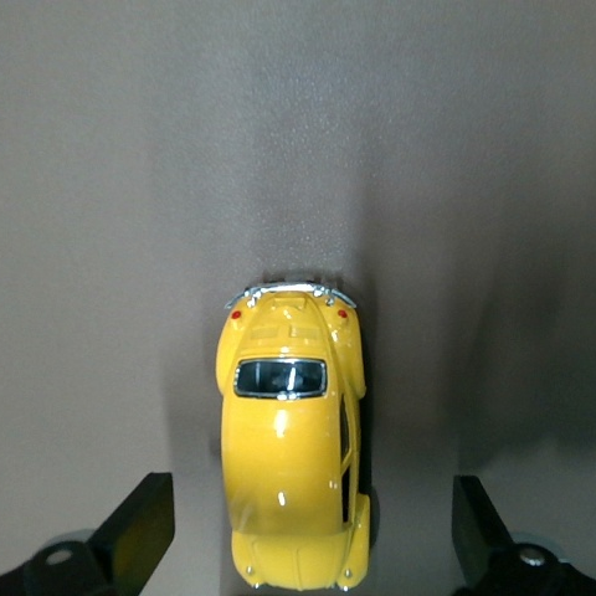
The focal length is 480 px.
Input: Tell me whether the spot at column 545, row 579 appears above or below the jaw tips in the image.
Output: below
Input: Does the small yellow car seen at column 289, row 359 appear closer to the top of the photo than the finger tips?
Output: yes
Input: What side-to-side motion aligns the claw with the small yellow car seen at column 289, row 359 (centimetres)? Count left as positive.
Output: 0.4
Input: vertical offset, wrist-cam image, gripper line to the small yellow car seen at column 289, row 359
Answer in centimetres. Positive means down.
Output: -5.0
